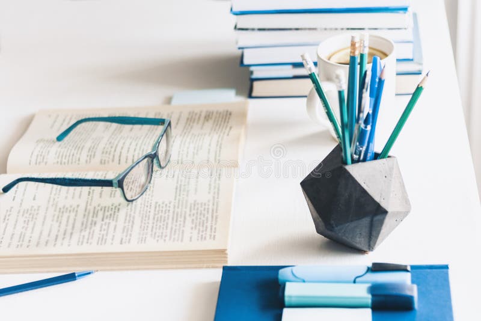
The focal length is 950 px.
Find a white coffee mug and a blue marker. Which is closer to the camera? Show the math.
White coffee mug: pixel (333, 67), depth ≈ 87.2 cm
Blue marker: pixel (350, 295), depth ≈ 71.5 cm
Compare the depths: 71.5 < 87.2
Closer: blue marker
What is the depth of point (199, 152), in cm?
91.0
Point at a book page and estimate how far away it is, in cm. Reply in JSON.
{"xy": [129, 140], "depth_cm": 93.6}
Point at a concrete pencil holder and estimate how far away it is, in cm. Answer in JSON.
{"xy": [356, 200], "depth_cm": 74.7}
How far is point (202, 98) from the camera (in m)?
1.010
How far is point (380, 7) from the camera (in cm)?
95.1
